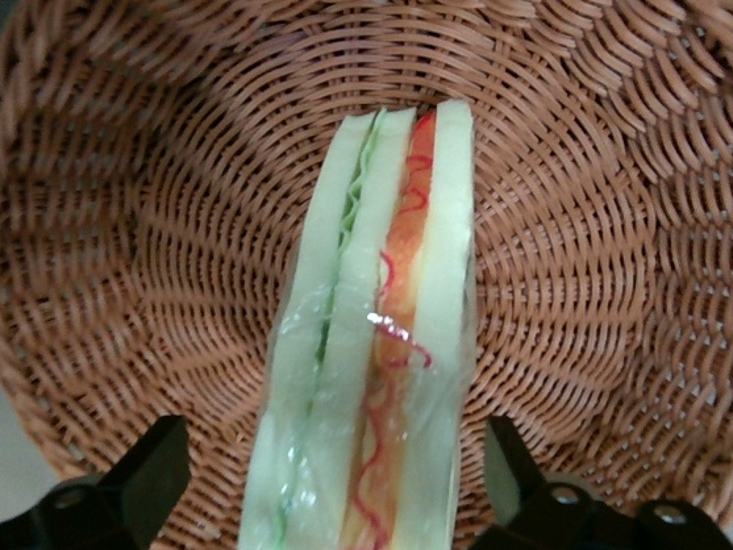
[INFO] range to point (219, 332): 23.2 cm.
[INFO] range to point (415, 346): 13.1 cm.
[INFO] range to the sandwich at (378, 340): 13.3 cm.
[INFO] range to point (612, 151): 18.2 cm.
